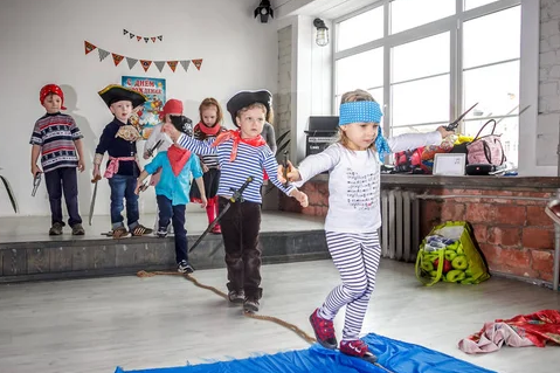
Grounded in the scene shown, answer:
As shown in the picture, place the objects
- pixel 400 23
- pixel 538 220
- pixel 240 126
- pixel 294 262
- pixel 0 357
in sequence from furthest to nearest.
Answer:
pixel 400 23 > pixel 294 262 > pixel 538 220 > pixel 240 126 > pixel 0 357

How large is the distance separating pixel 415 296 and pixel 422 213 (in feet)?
5.00

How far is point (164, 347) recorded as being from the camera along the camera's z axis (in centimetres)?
257

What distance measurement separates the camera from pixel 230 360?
2.38m

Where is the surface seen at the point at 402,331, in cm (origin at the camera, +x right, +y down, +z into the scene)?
(64, 76, 285)

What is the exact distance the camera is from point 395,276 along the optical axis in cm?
426

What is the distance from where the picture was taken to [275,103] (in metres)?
7.46

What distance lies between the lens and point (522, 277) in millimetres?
4059

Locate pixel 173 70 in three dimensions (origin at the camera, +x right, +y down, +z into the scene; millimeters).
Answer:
(-1324, -1441, 6735)

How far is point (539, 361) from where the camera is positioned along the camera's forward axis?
2.45 m

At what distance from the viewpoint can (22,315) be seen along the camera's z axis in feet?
10.2

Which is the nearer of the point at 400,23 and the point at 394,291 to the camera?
the point at 394,291

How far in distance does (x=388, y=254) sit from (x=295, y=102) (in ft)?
9.05

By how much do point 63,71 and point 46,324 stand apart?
4.04 metres

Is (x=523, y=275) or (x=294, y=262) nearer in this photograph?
(x=523, y=275)

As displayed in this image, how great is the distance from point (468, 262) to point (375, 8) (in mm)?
3596

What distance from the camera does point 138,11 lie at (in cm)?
653

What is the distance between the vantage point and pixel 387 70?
6.15 m

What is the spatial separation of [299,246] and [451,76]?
221cm

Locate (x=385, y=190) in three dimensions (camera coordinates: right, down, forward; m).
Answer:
(1.03, 0.03, 5.31)

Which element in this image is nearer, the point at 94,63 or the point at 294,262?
the point at 294,262

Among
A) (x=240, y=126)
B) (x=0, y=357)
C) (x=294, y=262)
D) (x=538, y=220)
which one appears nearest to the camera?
(x=0, y=357)

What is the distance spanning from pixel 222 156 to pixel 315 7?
13.5 feet
